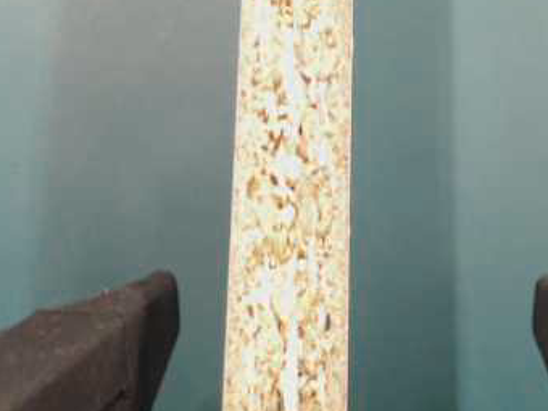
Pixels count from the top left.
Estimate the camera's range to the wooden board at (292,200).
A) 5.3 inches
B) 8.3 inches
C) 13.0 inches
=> A
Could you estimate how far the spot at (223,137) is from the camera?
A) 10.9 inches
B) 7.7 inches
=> B
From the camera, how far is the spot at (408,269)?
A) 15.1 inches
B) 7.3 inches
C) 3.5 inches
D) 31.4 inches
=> B
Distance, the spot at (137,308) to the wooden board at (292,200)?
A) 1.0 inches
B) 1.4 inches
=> A
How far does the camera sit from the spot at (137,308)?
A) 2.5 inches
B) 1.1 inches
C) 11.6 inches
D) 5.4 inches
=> D
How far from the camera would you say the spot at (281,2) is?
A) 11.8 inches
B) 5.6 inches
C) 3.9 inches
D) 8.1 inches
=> B
